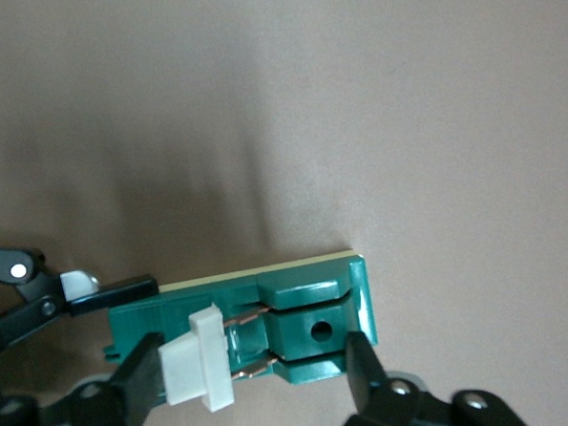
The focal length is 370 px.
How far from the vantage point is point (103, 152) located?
7.18 inches

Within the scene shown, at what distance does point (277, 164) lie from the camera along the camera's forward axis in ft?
0.627

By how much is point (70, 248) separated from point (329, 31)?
0.565ft

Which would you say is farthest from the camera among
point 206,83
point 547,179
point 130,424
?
point 547,179

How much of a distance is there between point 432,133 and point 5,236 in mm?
226

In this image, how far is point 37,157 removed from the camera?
7.06 inches

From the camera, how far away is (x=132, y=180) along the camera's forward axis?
0.605 ft

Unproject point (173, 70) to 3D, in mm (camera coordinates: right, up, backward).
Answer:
(-55, 71, -183)

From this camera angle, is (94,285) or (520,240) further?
(520,240)

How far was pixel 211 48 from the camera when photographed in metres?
0.185

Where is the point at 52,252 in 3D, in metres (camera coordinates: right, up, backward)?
(-0.116, -0.020, -0.183)

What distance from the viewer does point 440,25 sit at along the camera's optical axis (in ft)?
0.640

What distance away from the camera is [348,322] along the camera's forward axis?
15.5 cm

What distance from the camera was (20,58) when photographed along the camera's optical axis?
0.176 m

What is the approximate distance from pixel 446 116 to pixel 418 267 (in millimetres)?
83

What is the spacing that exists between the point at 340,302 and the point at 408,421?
6.2cm

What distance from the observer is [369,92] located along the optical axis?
194 millimetres

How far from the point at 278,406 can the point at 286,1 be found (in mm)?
213

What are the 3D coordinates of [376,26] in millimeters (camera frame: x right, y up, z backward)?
(48, 97, -192)

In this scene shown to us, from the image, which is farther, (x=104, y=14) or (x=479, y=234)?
(x=479, y=234)

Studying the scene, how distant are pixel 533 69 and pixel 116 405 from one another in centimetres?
24.7

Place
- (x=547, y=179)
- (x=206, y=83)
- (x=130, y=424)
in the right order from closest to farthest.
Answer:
(x=130, y=424) → (x=206, y=83) → (x=547, y=179)
